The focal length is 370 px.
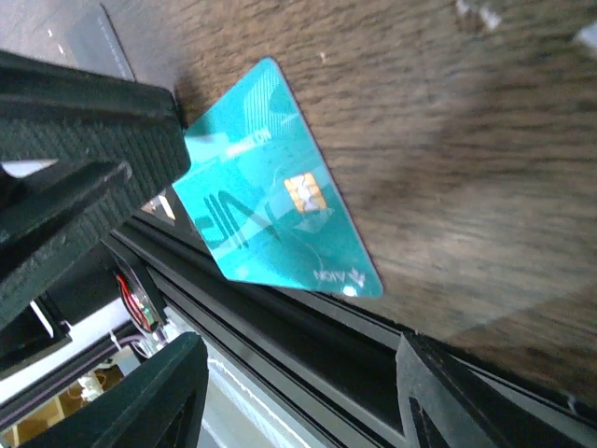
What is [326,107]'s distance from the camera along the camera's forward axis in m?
0.06

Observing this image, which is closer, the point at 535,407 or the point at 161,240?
the point at 535,407

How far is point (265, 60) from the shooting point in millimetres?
69

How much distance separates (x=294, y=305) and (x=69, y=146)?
9.9 cm

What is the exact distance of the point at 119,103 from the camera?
9.6 cm

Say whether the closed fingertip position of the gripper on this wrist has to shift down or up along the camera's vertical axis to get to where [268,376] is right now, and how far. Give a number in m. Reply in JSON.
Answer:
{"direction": "down", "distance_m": 0.039}

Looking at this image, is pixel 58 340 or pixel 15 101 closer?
pixel 15 101

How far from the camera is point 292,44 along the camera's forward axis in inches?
2.43

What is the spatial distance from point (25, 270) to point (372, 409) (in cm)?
10.2

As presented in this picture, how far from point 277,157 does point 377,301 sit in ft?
0.13

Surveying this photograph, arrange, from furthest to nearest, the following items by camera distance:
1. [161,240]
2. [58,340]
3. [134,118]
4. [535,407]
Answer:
[58,340], [161,240], [134,118], [535,407]

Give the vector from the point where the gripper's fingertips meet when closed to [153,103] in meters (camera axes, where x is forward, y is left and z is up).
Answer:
(0.004, 0.041, 0.067)

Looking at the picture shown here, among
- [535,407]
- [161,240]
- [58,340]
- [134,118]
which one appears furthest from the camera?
[58,340]

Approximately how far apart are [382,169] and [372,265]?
0.076 ft

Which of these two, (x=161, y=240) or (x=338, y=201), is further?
(x=161, y=240)

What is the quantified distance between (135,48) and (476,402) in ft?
0.40

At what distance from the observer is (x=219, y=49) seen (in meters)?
0.08

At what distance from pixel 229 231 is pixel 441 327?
74 mm

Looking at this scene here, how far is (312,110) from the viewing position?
6.6 centimetres

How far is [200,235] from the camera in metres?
0.15

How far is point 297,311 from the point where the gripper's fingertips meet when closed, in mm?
51

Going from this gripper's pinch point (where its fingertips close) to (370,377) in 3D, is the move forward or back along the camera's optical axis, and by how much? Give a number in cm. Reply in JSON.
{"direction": "forward", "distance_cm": 2.2}

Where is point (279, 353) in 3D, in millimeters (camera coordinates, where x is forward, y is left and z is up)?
(144, 7, -51)

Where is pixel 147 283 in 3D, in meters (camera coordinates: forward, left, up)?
(0.286, 0.117, -0.047)

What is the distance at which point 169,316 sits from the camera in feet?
1.01

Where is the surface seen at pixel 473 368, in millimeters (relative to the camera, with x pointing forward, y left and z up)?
(70, -34, -28)

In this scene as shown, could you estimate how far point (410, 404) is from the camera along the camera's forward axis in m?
0.09
